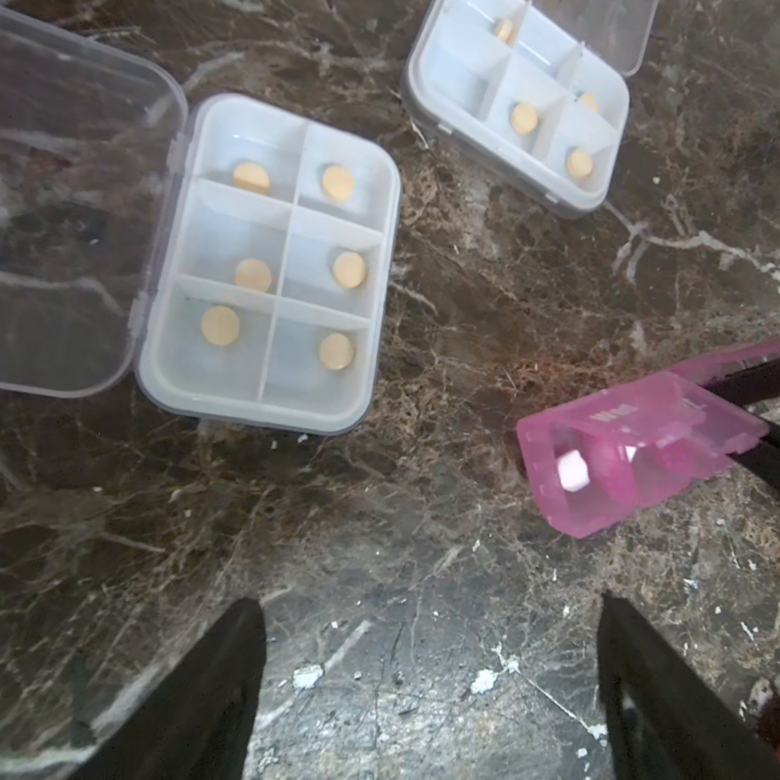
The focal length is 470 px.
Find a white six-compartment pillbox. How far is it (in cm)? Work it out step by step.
Position in the image: (272, 263)
Edge pixels: (75, 396), (125, 53)
Size in pixels = √((125 - 75)² + (396 - 53)²) = 347 px
Physical size ≈ 10.4 cm
Distance = focal length · physical size / size in pixels = 470 · 10.4 / 347 = 14.1 cm
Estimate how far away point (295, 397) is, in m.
0.147
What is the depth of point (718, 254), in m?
0.241
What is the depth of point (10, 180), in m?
0.136
